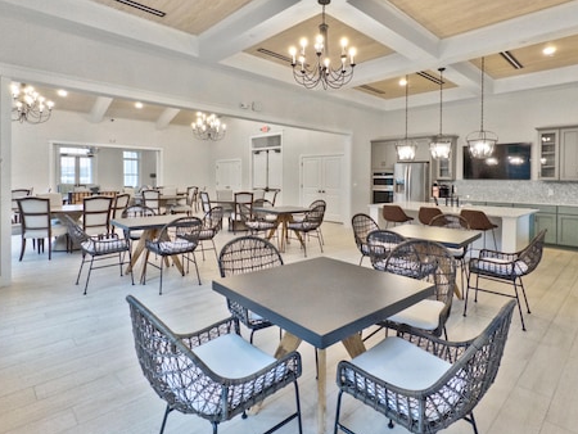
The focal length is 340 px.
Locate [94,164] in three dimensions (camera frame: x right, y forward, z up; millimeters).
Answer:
(-6959, 12877, 1972)

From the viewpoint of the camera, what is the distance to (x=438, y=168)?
7581 mm

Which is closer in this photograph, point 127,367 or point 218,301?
point 127,367

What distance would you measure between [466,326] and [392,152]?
19.5 ft

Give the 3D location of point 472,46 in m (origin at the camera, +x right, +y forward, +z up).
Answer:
(2.51, 4.30, 2.33)

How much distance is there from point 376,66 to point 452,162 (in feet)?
10.4

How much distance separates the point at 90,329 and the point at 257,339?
147 cm

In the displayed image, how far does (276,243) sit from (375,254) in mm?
4114

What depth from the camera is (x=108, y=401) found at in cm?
226

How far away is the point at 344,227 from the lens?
8.76 metres

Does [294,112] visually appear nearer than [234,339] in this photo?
No

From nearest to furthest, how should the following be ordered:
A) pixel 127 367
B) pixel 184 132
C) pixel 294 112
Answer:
pixel 127 367 < pixel 294 112 < pixel 184 132

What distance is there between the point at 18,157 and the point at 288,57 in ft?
27.3

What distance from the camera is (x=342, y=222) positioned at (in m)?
9.19

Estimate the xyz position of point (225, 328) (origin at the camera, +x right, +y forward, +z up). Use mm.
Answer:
(-362, 2150, -642)

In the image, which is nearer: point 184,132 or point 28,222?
point 28,222

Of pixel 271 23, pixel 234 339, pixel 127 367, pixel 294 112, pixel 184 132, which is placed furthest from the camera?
pixel 184 132

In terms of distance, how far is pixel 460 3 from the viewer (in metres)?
3.53

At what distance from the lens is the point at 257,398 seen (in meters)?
1.52

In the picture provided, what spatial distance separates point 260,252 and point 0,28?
4.06 m

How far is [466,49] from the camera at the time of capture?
4.36 meters

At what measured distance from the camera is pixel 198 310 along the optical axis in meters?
3.63

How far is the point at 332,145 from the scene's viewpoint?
924cm
